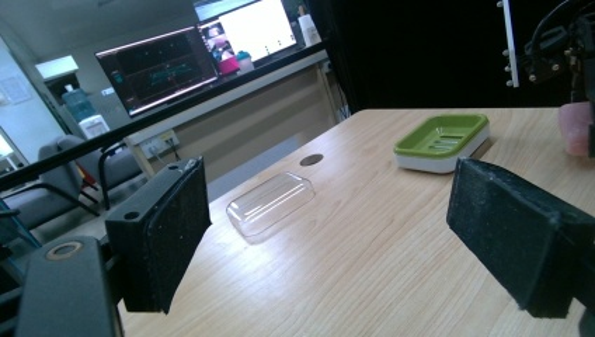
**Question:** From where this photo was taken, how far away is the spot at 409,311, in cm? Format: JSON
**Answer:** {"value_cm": 26.0}

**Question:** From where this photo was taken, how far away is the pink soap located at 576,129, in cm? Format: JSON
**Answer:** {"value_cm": 31.8}

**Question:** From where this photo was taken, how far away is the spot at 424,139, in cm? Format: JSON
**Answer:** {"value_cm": 48.7}

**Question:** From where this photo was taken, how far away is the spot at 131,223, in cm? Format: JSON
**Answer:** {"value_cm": 6.3}

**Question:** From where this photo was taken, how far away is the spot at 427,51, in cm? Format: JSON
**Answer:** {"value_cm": 95.3}

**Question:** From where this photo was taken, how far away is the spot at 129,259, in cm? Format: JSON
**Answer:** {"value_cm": 6.5}

